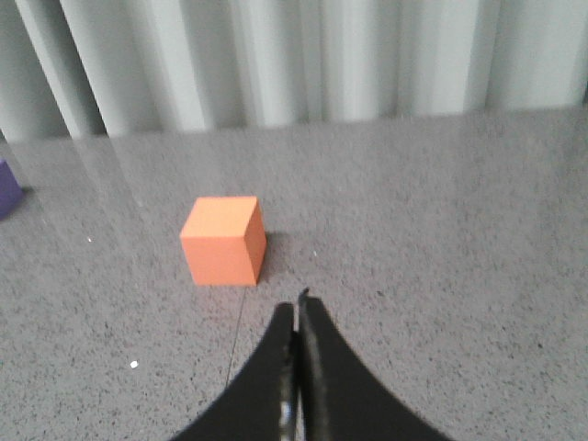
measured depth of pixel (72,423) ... 33.5cm
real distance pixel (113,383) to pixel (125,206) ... 25.6cm
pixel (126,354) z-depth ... 38.1cm
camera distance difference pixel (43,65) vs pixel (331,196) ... 12.5cm
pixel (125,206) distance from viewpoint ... 56.2cm
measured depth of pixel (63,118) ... 71.8cm
